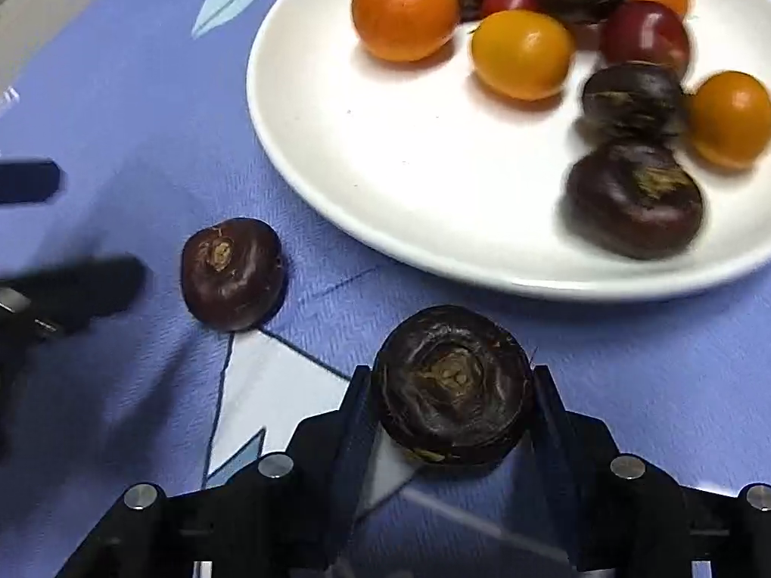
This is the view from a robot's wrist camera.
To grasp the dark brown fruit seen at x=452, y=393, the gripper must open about 1.6 inches.
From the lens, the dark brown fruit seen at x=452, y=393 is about 4.2 inches away.
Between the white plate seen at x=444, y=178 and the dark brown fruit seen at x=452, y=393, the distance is 3.2 inches.
